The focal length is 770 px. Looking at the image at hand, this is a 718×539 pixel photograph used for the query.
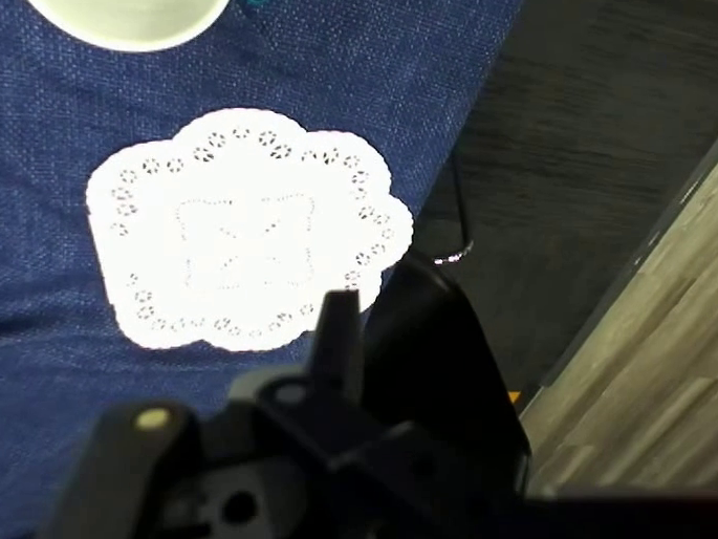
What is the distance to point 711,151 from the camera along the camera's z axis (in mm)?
1735

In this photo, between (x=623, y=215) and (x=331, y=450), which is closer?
(x=331, y=450)

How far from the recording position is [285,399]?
0.12 meters

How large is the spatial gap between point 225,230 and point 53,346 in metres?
0.18

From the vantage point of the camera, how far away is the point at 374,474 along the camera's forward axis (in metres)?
0.09

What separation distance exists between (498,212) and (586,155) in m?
0.24

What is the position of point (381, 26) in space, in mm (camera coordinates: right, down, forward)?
(14, -154, 481)

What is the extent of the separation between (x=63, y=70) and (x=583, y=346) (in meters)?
1.99

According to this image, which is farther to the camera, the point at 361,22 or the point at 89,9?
the point at 361,22

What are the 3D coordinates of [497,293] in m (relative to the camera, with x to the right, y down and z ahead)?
(0.365, 0.062, 2.008)

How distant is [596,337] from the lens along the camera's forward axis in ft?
7.28

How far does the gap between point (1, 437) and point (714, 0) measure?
1413 millimetres

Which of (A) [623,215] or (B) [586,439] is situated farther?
(B) [586,439]

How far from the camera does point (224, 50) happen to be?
1.563 feet

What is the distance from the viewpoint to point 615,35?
1467 mm

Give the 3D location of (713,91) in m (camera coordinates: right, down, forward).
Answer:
(0.772, -0.387, 1.607)

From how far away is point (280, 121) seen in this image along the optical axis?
520 mm

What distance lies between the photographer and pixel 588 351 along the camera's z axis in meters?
2.27

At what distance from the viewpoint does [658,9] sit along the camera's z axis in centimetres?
143.8

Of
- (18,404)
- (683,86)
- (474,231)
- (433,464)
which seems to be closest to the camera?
(433,464)

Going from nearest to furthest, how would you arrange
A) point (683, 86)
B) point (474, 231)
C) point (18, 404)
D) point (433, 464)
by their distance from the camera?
point (433, 464), point (18, 404), point (683, 86), point (474, 231)

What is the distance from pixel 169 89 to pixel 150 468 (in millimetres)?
423

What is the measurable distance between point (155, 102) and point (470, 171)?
1245 millimetres
